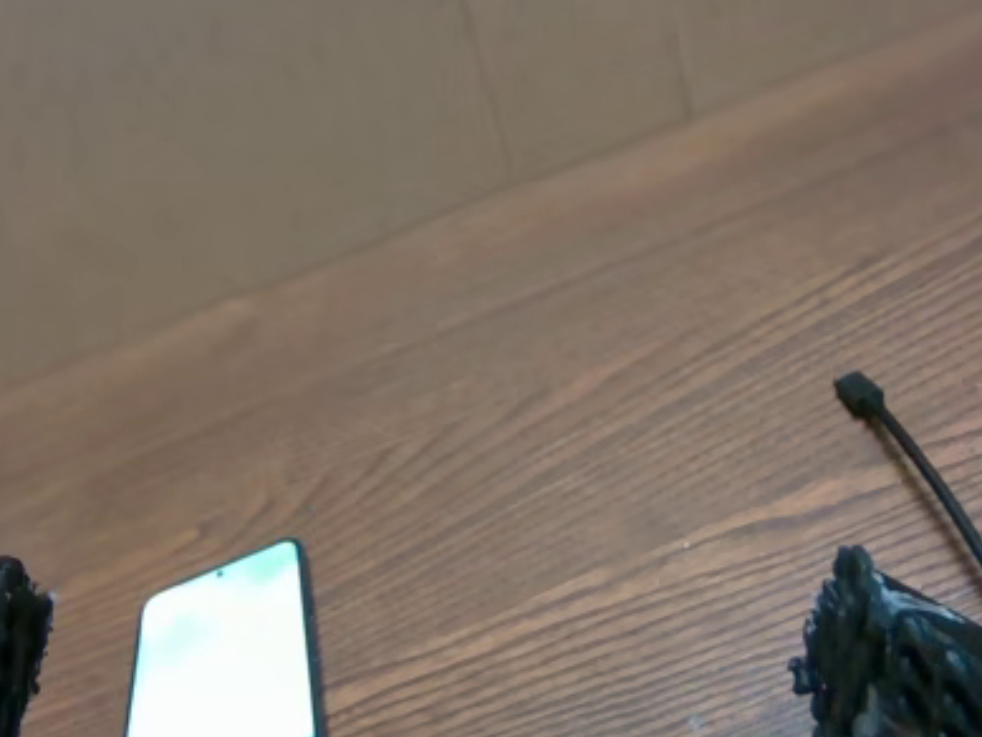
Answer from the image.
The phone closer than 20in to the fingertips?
Yes
